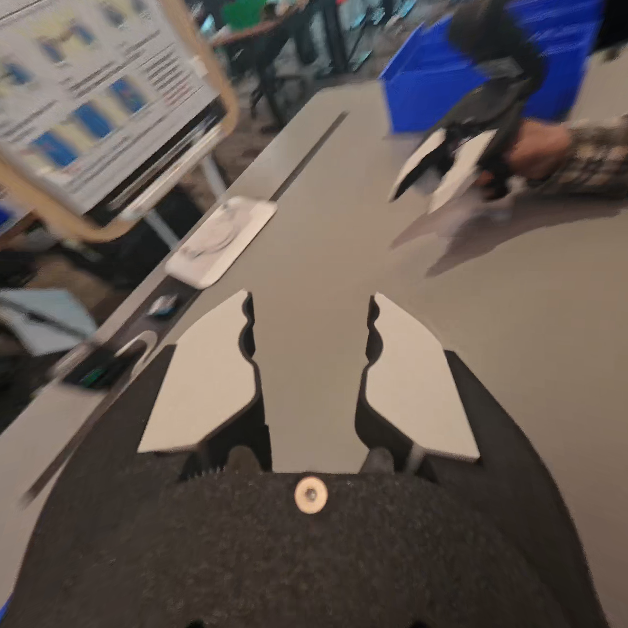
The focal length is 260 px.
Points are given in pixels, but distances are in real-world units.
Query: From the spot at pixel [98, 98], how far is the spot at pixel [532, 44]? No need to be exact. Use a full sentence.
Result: The real-world distance between the spot at pixel [98, 98] and the spot at pixel [532, 44] is approximately 47 cm.
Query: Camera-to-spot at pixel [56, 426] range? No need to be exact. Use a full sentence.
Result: Seen from the camera, the spot at pixel [56, 426] lies at a depth of 42 cm.
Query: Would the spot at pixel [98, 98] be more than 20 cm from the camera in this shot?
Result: yes
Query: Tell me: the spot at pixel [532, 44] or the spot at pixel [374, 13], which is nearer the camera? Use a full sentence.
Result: Comparing the spot at pixel [532, 44] and the spot at pixel [374, 13], the smaller distance from the camera belongs to the spot at pixel [532, 44].
